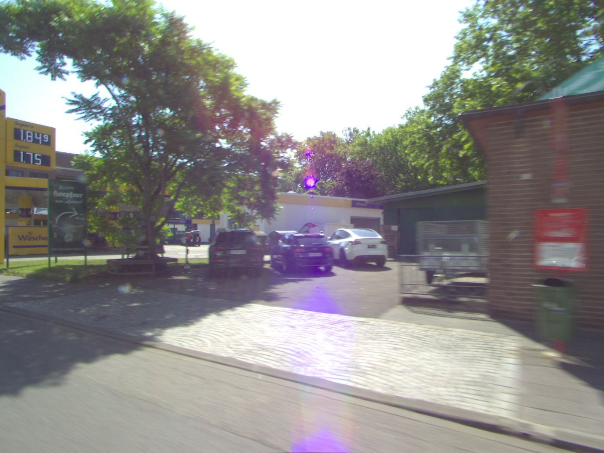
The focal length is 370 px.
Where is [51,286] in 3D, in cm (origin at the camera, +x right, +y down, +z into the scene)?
(-707, 164, 1062)

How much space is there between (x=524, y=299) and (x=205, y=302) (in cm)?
622

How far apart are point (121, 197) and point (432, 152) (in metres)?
16.9

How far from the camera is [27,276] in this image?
13.0m

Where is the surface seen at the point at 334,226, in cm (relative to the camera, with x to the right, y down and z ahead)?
(259, 0, 2906)

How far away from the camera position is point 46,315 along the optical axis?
23.4 feet

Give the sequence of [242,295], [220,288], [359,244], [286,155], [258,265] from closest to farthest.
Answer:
[242,295]
[220,288]
[258,265]
[359,244]
[286,155]

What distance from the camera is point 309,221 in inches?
1195

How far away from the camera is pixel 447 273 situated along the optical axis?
7.86 meters

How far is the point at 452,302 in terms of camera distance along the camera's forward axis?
22.9ft

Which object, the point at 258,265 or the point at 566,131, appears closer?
the point at 566,131

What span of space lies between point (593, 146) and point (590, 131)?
0.73ft

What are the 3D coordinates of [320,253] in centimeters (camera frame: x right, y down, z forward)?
(68, 93, 1323)

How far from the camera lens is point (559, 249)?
179 inches

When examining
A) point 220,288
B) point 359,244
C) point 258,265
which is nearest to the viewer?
point 220,288

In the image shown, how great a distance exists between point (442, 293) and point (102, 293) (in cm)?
830

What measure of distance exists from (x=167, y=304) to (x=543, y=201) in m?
7.49

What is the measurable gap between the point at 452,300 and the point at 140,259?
10017mm

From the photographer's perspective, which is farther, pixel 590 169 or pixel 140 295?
pixel 140 295

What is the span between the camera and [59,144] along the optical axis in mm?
19371

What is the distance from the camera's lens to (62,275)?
475 inches

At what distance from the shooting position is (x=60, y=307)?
26.0 ft

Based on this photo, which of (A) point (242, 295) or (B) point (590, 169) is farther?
(A) point (242, 295)
